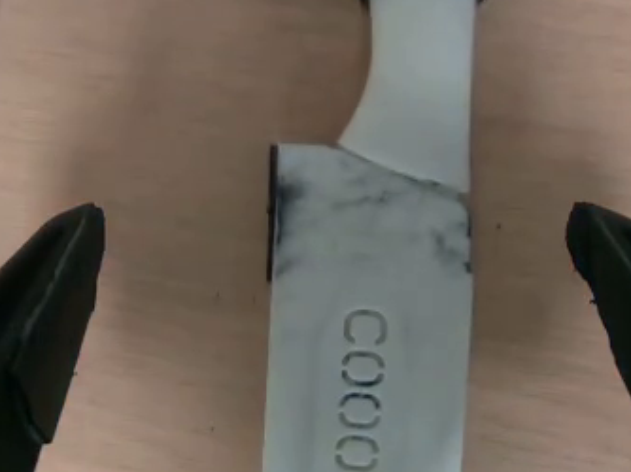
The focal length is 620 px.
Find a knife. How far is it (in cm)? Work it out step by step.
Position in the image: (369, 270)
Edges: (270, 223), (470, 232)
Apparent size = √((470 - 270)² + (232 - 223)²) = 200 px
Actual size ≈ 3.9 cm
Distance = focal length · actual size / apparent size = 620 · 3.9 / 200 = 12.1 cm
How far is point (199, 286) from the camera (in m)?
0.142
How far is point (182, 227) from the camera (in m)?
0.142
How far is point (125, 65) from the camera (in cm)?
14.1
